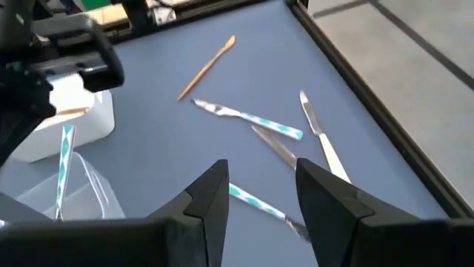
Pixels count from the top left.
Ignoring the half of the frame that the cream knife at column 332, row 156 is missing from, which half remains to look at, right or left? right
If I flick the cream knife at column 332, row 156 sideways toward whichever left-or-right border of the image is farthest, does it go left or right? left
